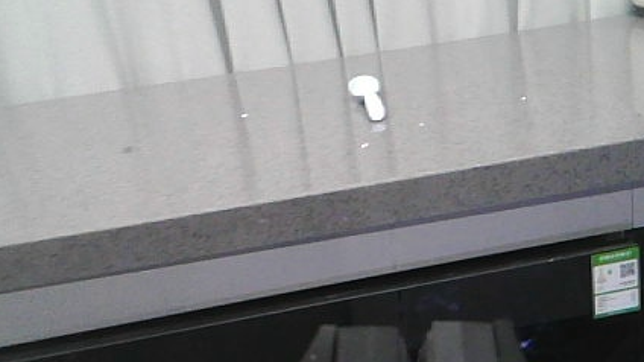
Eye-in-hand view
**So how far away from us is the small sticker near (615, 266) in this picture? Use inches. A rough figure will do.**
Approx. 27 in

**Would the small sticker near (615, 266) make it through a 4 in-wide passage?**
Yes

